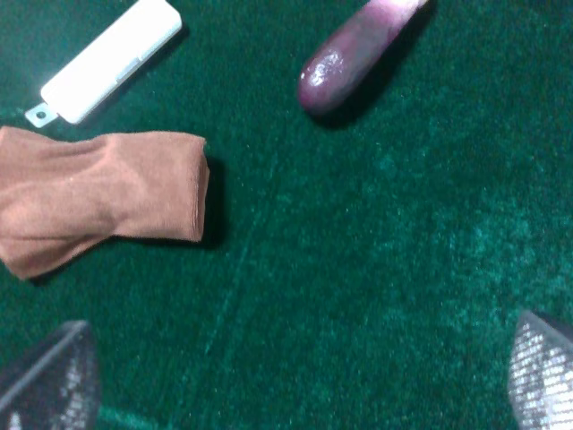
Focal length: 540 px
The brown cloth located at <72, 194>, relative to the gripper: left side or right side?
Left, I think.
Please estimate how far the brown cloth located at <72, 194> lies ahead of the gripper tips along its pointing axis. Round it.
Around 11 inches to go.
